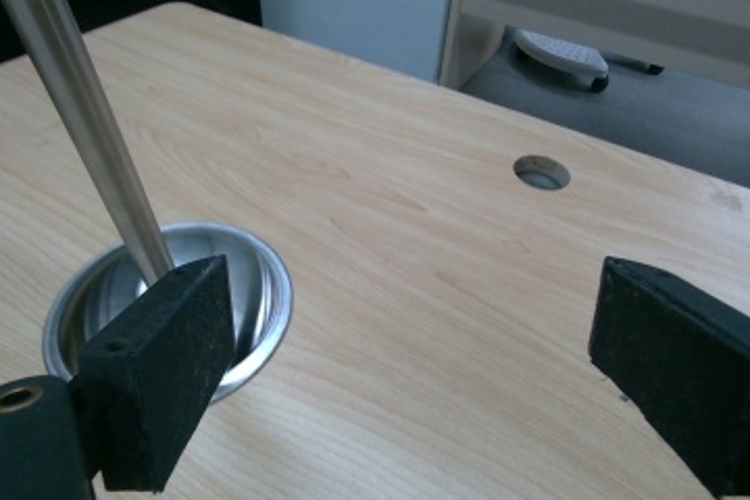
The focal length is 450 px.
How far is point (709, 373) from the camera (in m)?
0.07
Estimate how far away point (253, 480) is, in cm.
22.1
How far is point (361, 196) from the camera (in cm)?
36.7
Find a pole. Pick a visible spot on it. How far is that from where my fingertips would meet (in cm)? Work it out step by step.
Where the fingertips would meet: at (408, 276), depth ≈ 11.2 cm
Pole: at (86, 126), depth ≈ 18.4 cm
Forward = object depth - fingertip depth = 18.4 - 11.2 = 7.2 cm
Right of the fingertips ≈ -12.6 cm
Down from the fingertips ≈ -5.7 cm
Distance = sqrt(forward^2 + right^2 + down^2) = sqrt(7.2^2 + (-12.6)^2 + (-5.7)^2) = 15.6 cm
